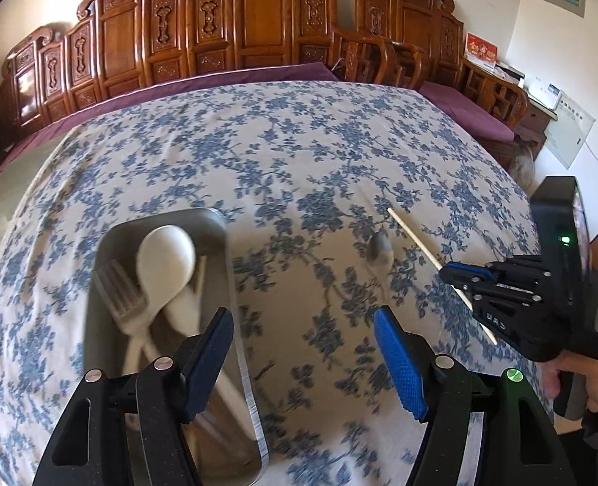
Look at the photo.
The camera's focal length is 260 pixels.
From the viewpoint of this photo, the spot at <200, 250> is 0.239 m away.
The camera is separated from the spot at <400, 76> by 0.759 m.
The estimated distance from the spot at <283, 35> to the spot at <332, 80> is 0.389 m.
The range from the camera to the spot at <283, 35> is 0.928 m.
